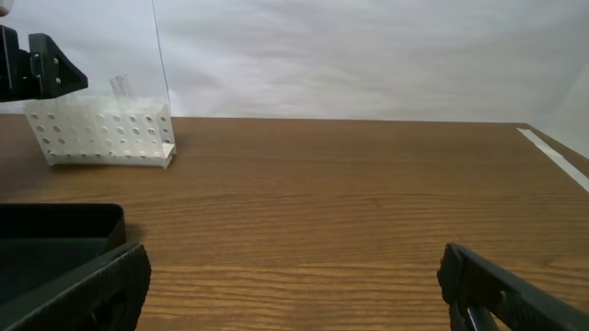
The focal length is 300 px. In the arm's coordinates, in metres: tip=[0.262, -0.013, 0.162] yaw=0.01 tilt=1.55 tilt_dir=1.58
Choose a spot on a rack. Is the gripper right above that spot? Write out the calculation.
Rack: pixel (102, 134)
Spot straight below the gripper: below the picture
Error right in the picture ~ -0.278 m
Error up in the picture ~ 0.320 m
Picture right, in the arm's axes = (cos(yaw), sin(yaw)) = (cos(0.01), sin(0.01)) = (1.000, 0.010)
Picture up, in the arm's axes = (-sin(yaw), cos(yaw)) = (-0.010, 1.000)
Move = error right * picture right + error up * picture up = -0.278 * (1.000, 0.010) + 0.320 * (-0.010, 1.000) = (-0.281, 0.317) m
Goal = tip + move = (0.262, -0.013) + (-0.281, 0.317) = (-0.019, 0.304) m
Length of the move = sqrt((-0.281)**2 + 0.317**2) = 0.424 m
Lined up (within 0.02 m)? 0.424 >= 0.02, so no
